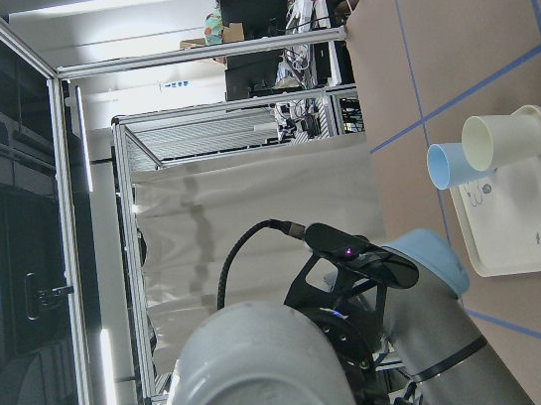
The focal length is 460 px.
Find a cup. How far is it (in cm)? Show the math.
Location: (447, 163)
Opposite edges: (452, 143), (464, 182)
Size in pixels = sqrt((464 - 452)**2 + (182 - 143)**2) = 41 px
Real size ~ 6.4 cm
Distance from the camera = focal length * real size / size in pixels = 460 * 6.4 / 41 = 71.8 cm
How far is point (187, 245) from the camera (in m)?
1.93
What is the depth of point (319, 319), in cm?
34.4
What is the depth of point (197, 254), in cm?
192.7
